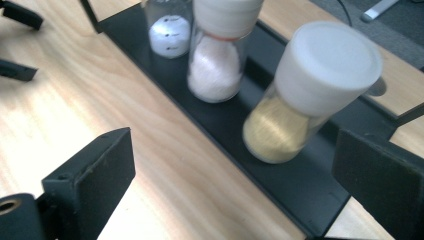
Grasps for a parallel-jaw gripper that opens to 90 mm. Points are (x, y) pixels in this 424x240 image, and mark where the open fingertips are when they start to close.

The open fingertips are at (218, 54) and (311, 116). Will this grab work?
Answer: No

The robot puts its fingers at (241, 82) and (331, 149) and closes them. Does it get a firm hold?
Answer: No

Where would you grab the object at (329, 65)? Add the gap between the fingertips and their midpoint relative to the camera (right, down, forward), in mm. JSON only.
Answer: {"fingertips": [[269, 52], [362, 113]], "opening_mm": 85, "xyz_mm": [80, -30, 170]}

